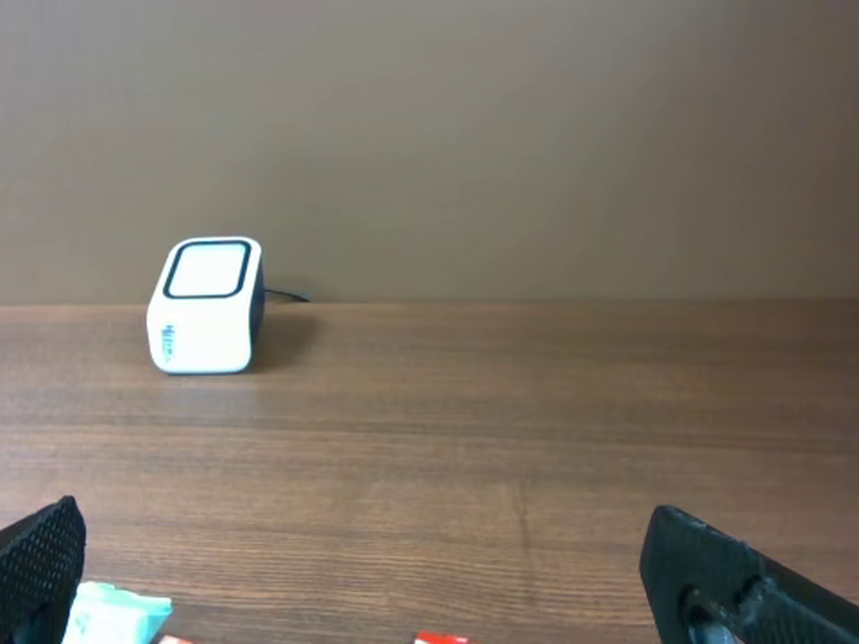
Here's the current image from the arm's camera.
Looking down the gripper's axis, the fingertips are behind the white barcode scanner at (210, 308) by 37.8 cm.
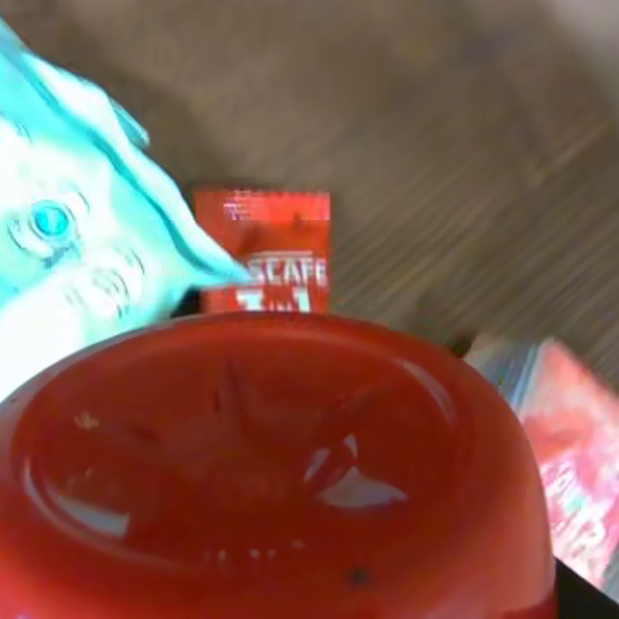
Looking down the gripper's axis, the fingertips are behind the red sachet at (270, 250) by 4.8 cm.
